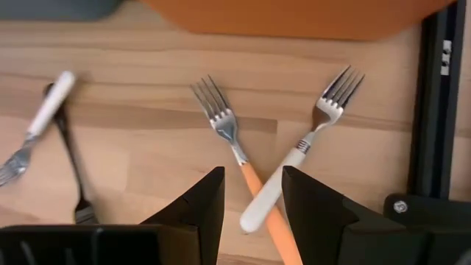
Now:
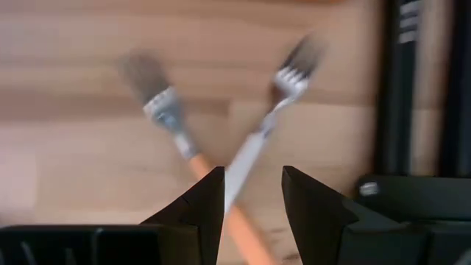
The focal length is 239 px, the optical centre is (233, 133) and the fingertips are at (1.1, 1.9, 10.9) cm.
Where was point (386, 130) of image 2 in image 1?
[421, 155]
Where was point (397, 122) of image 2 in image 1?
[432, 148]
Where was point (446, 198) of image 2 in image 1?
out of view
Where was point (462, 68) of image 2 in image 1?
out of view
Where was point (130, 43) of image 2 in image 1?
[203, 72]
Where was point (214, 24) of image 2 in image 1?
[269, 59]
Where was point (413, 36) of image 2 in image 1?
[447, 71]
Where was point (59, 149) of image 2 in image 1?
[145, 149]
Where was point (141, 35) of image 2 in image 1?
[211, 66]
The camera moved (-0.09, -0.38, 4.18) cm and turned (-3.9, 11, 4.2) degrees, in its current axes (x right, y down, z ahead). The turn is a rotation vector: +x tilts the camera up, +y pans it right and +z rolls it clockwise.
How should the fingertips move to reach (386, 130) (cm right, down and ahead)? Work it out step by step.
Same point in image 1: (421, 155)
Lens distortion: small
With the camera's turn undone = (421, 155) rotated by (3.9, -11, -4.2) degrees = (356, 126)
Disparity in x = 356 - 386 = -30 px
Pixels from centre = 356 - 233 = 123 px
Depth = (focal length * move right - pixels from centre * move ahead) / disparity = (239 * (-0.09) - 123 * 4.18) / (-30) = (-21.51 - 514.14) / (-30) = -535.65 / (-30) = 17.9 cm
Right of the camera = (x - centre x) * depth / focal length = (386 - 233) * 17.9 / 239 = 11.5 cm
Down from the camera = (y - centre y) * depth / focal length = (130 - 133) * 17.9 / 239 = -0.2 cm
Offset = (right, down, depth) - fingertips = (11.5, -0.2, 17.9) - (1.1, 1.9, 10.9) = (10.4, -2.1, 7.0) cm
Between the fingers? no
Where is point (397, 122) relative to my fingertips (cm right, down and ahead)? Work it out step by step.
Same point in image 1: (432, 148)
Lens distortion: small
With the camera's turn undone = (432, 148) rotated by (3.9, -11, -4.2) degrees = (364, 120)
Disparity in x = 364 - 397 = -33 px
Pixels from centre = 364 - 233 = 131 px
Depth = (focal length * move right - pixels from centre * move ahead) / disparity = (239 * (-0.09) - 131 * 4.18) / (-33) = (-21.51 - 547.58) / (-33) = -569.09 / (-33) = 17.2 cm
Right of the camera = (x - centre x) * depth / focal length = (397 - 233) * 17.2 / 239 = 11.8 cm
Down from the camera = (y - centre y) * depth / focal length = (122 - 133) * 17.2 / 239 = -0.8 cm
Offset = (right, down, depth) - fingertips = (11.8, -0.8, 17.2) - (1.1, 1.9, 10.9) = (10.7, -2.7, 6.3) cm
Between the fingers? no
